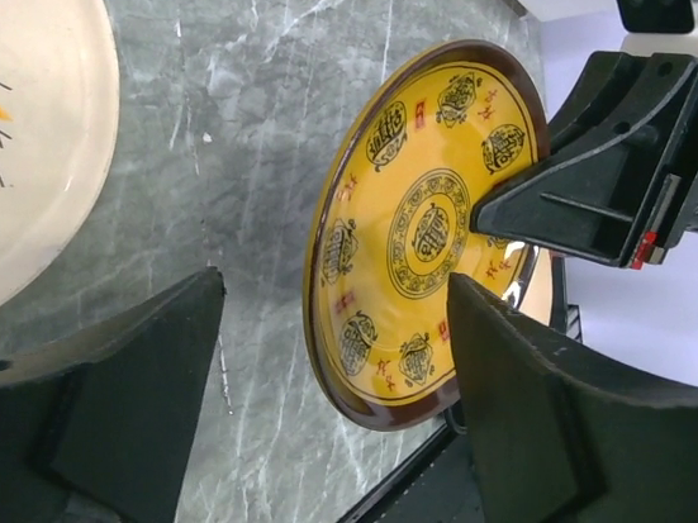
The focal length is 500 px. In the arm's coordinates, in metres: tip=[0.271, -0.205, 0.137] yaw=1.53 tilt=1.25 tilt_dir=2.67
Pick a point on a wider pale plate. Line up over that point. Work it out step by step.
Wider pale plate: at (33, 55)
Where the gripper would land: (316, 281)
Error right in the image ≈ -0.053 m
Error up in the image ≈ 0.088 m
Image right, in the arm's axes = (cos(yaw), sin(yaw)) = (cos(1.53), sin(1.53)) = (0.041, 0.999)
Image up, in the arm's axes = (-sin(yaw), cos(yaw)) = (-0.999, 0.041)
Move = error right * image right + error up * image up = -0.053 * (0.041, 0.999) + 0.088 * (-0.999, 0.041) = (-0.090, -0.049) m
Goal = tip + move = (0.271, -0.205) + (-0.090, -0.049) = (0.181, -0.254) m
Length of the move = sqrt((-0.090)^2 + (-0.049)^2) = 0.102 m
Already lined up (within 0.02 m)? 0.102 >= 0.02, so no
